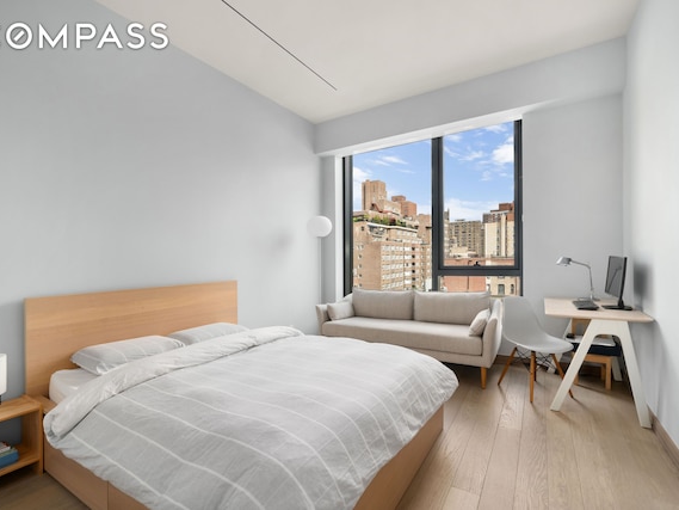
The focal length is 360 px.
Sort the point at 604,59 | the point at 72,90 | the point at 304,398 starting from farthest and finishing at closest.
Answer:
the point at 604,59 > the point at 72,90 > the point at 304,398

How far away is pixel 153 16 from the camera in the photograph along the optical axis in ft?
8.94

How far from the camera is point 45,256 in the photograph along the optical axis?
7.51 ft

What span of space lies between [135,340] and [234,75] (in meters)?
2.69

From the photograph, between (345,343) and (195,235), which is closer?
(345,343)

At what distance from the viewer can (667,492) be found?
176cm

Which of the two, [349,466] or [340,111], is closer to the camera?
[349,466]

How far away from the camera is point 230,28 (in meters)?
2.88

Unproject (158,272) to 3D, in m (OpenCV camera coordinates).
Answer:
(-1.50, 0.15, 2.95)

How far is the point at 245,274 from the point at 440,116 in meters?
2.74

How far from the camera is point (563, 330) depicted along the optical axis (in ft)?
11.7

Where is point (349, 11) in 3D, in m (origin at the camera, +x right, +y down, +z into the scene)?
(0.07, -1.83, 2.71)

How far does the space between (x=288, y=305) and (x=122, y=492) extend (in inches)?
115

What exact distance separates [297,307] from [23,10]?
136 inches

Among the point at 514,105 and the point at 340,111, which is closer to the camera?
the point at 514,105

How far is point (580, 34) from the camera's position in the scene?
3085 millimetres

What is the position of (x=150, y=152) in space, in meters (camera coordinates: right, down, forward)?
(-1.53, -0.83, 2.90)

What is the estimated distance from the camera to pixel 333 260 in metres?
4.93

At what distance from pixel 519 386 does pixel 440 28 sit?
3.09 meters

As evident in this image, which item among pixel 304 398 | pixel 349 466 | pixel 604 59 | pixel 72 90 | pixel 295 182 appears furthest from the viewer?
pixel 295 182

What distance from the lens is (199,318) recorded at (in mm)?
3197

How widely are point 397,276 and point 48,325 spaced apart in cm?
372

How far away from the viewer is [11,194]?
7.06 feet
